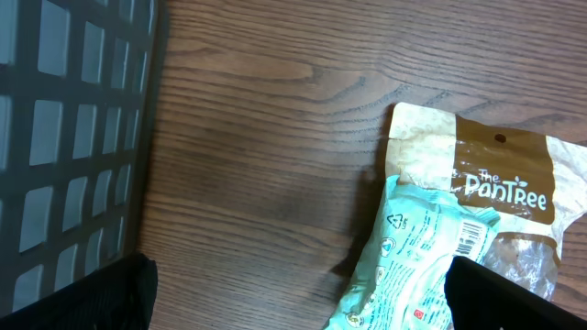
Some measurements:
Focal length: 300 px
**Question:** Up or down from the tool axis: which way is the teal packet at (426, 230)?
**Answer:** Down

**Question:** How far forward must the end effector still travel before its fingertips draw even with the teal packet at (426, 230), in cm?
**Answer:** 7.4 centimeters

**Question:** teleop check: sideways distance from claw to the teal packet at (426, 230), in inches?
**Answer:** Right: 3.2 inches

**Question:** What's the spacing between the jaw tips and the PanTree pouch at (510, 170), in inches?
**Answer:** 7.0 inches

